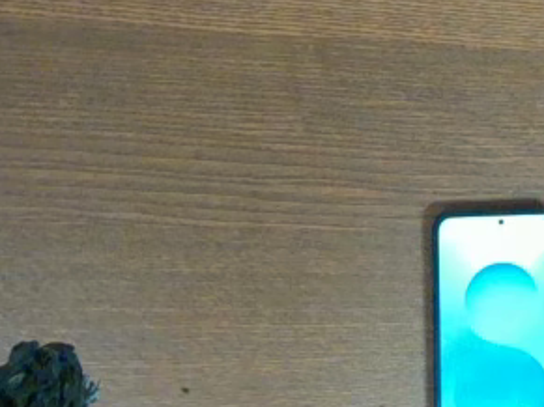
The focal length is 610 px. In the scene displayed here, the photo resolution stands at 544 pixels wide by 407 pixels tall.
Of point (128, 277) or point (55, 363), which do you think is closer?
point (55, 363)

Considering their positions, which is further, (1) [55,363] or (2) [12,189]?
(2) [12,189]

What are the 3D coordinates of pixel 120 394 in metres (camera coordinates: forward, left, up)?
(0.339, 0.076, -0.099)

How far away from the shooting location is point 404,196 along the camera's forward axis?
33.1 cm

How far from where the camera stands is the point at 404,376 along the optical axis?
13.25 inches

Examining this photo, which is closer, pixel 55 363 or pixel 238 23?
pixel 55 363

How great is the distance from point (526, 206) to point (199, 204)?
0.182m

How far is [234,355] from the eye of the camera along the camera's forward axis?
33.7cm

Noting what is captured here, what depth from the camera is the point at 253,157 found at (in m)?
0.331

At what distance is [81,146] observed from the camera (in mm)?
332

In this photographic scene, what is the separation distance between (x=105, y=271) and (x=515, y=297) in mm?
219

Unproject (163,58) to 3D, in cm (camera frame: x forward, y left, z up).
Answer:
(32.9, 5.5, 7.6)

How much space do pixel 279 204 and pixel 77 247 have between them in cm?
10.4

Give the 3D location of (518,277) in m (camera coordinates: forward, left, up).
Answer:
(0.323, -0.137, -0.042)

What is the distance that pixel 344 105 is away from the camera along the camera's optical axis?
1.078 feet

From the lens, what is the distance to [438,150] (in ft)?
1.080

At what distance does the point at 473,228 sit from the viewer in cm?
32.2

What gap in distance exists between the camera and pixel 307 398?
33.8cm

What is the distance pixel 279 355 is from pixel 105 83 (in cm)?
17.0

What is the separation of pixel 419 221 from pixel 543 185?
0.076 metres

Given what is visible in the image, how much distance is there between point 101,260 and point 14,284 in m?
0.044
